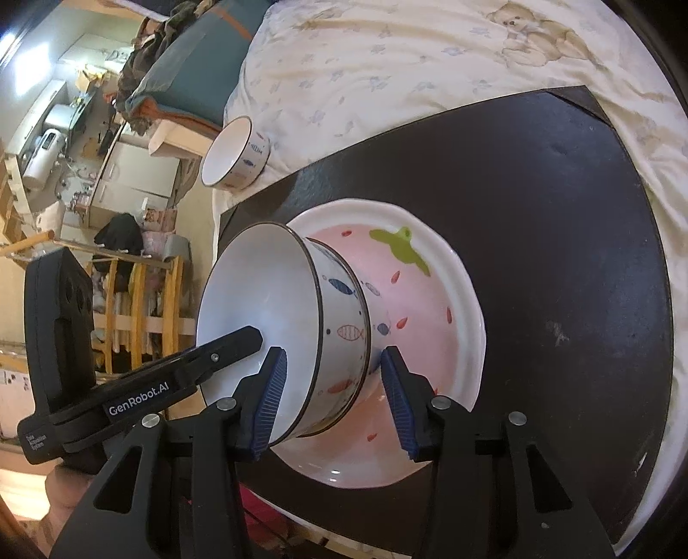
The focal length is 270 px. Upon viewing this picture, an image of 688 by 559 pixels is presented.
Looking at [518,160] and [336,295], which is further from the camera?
[518,160]

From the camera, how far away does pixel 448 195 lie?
0.586 ft

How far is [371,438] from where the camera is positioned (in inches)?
6.26

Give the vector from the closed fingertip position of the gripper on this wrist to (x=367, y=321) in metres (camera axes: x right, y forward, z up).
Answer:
(0.014, -0.015, 0.021)

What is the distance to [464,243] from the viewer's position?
6.59 inches

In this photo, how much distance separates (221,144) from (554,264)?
0.434 metres

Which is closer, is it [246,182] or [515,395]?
[515,395]

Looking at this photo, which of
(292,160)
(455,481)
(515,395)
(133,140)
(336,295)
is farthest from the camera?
(133,140)

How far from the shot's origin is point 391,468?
130 millimetres

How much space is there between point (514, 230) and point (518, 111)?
0.364 feet

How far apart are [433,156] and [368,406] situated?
0.200 meters

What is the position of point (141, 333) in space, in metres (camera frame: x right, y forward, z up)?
(-1.192, 1.317, -0.288)

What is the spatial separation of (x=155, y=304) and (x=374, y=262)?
2.112 metres

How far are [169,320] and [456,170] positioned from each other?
61.46 inches

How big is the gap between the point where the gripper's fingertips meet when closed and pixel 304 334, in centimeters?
3.6

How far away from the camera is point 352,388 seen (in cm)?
11.2

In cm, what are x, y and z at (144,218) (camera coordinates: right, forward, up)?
(-160.2, 178.8, 57.7)

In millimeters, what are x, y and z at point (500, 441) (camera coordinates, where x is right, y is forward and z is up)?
(50, 58, -46)

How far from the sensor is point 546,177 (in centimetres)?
13.1

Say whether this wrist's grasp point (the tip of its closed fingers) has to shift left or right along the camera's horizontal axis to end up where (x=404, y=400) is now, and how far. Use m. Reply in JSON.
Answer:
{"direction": "right", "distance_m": 0.023}

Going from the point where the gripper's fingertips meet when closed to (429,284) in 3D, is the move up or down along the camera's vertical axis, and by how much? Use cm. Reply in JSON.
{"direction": "up", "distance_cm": 3.8}

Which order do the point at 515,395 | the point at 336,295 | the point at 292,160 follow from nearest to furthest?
the point at 336,295 → the point at 515,395 → the point at 292,160

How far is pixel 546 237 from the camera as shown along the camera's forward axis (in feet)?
0.429

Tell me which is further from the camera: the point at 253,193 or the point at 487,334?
the point at 253,193

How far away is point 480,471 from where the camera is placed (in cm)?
4.5

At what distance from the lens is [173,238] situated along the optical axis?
1.543 meters

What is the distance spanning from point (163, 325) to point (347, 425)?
157.3 cm
